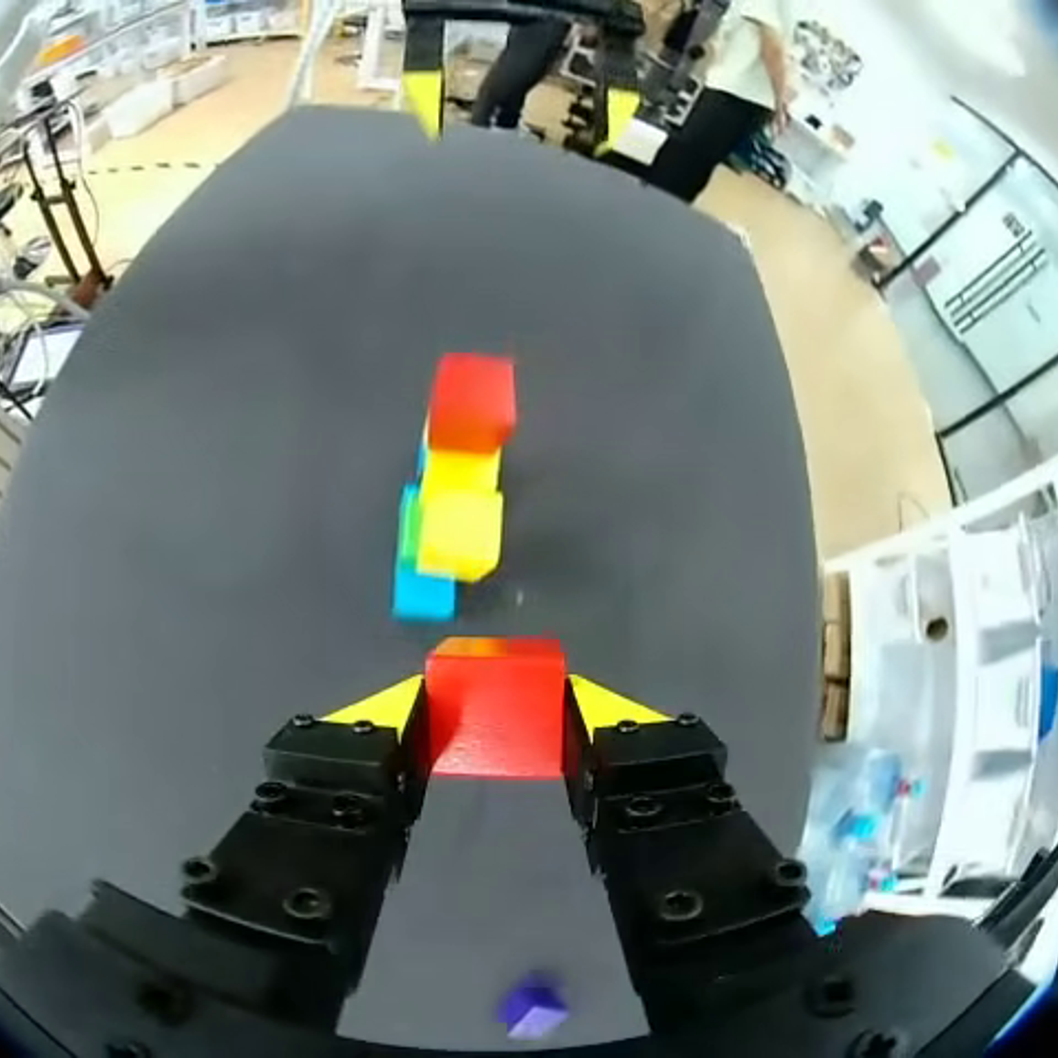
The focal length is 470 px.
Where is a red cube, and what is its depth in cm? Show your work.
Location: (470, 397)
Edge pixels: (430, 403), (514, 403)
Apparent size = 514 - 430 = 84 px
Physical size ≈ 3.2 cm
Depth = focal length * physical size / apparent size = 470 * 3.2 / 84 = 17.9 cm
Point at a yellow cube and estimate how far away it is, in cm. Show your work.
Location: (461, 523)
Edge pixels: (420, 533), (500, 537)
Apparent size = sqrt((500 - 420)^2 + (537 - 533)^2) = 80 px
Physical size ≈ 3.2 cm
Depth = focal length * physical size / apparent size = 470 * 3.2 / 80 = 18.8 cm
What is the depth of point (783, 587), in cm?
34.1
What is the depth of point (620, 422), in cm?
34.5
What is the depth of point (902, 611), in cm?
104.2
